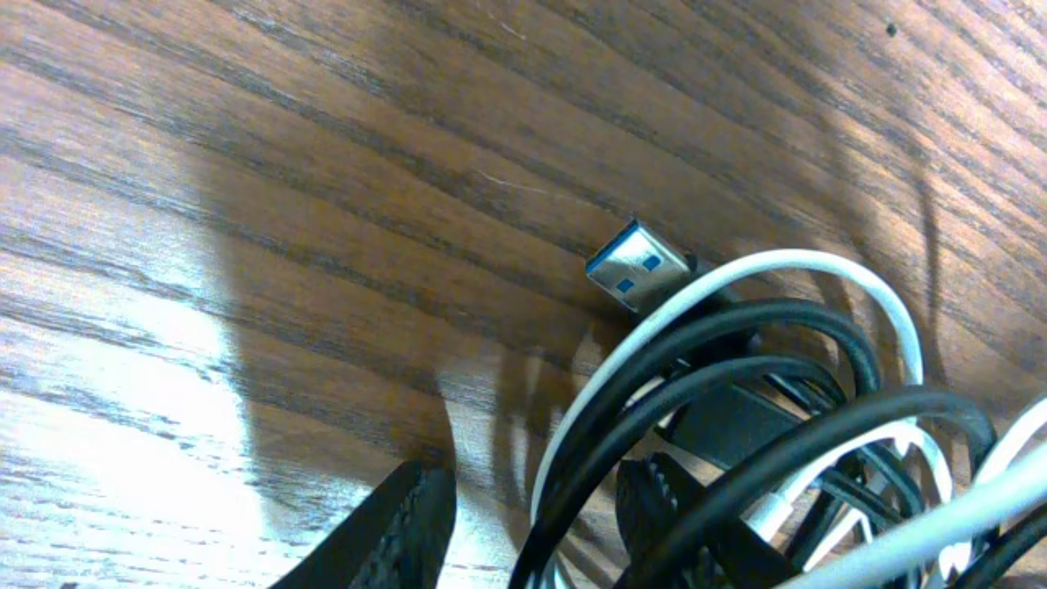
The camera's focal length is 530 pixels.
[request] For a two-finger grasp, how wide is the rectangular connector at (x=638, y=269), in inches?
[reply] 0.6 in
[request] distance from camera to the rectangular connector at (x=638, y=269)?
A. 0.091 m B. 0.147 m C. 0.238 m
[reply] A
